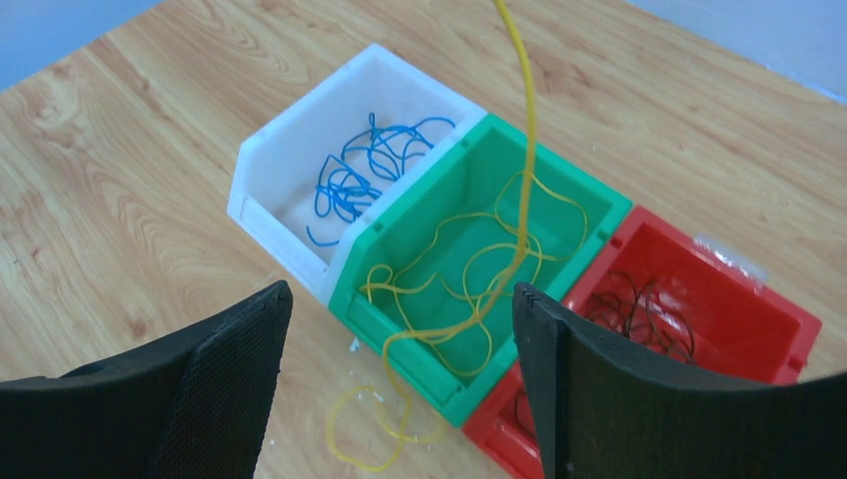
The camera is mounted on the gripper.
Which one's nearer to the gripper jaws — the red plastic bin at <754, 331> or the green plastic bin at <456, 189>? The green plastic bin
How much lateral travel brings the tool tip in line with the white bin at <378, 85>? 3.1 centimetres to the left
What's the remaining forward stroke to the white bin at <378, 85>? 26.0 centimetres
